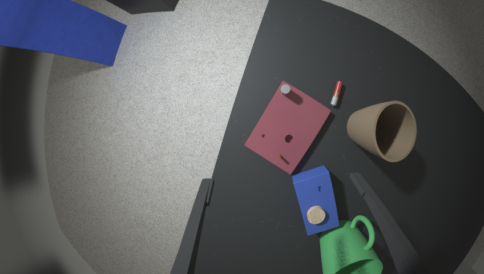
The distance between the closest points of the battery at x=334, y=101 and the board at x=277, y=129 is 1.0 centimetres.
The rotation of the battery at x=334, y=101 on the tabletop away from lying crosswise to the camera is 71°.
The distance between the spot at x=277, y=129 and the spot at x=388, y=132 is 19.2 centimetres.
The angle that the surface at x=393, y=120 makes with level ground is 87°.
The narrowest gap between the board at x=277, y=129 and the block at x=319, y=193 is 0.6 centimetres.
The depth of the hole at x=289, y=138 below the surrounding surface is 1.0 centimetres.
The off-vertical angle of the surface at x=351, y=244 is 3°.
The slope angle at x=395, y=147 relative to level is 88°.
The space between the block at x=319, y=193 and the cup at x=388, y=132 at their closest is 6.5 centimetres.
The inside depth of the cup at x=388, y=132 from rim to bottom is 11.1 centimetres.
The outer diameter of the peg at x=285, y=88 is 1.5 centimetres.
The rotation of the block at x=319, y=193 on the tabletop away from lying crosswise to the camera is 70°.
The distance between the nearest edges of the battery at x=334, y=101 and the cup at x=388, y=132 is 3.3 centimetres.
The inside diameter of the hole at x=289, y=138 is 1.4 centimetres.
